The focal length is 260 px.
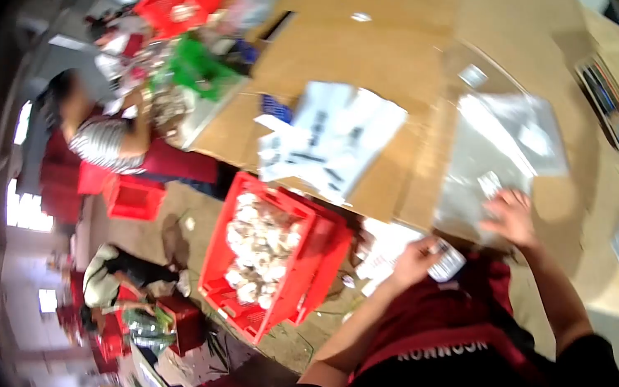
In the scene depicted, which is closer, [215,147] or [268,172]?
[268,172]

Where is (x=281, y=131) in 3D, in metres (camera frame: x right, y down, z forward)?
(-0.087, -0.184, 0.744)

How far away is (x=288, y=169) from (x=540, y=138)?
0.646m

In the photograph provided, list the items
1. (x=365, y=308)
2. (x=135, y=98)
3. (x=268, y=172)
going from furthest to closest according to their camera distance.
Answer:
(x=135, y=98)
(x=268, y=172)
(x=365, y=308)

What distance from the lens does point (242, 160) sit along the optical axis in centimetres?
82.1

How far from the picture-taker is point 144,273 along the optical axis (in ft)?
5.908

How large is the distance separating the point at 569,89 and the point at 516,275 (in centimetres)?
104.7

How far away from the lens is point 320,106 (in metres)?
0.675

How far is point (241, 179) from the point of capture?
3.673ft

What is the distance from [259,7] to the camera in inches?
40.28

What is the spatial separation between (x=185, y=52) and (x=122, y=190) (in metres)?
2.260

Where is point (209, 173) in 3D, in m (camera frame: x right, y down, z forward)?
(-0.613, -0.123, 1.466)

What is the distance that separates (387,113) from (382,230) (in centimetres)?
75.7

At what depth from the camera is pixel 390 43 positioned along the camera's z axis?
656 millimetres

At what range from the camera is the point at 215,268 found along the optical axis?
117.4 cm

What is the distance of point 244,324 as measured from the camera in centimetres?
99.0

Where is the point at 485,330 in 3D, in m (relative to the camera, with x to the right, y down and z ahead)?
(0.201, 0.165, 0.215)

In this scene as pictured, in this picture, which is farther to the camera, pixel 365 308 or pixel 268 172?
pixel 268 172

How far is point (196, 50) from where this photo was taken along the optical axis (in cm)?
64.8

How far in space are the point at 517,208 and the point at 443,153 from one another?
21.3 cm

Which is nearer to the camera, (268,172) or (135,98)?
(268,172)

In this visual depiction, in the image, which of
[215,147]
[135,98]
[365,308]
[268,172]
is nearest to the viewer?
[365,308]

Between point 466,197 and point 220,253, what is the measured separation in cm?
107.1
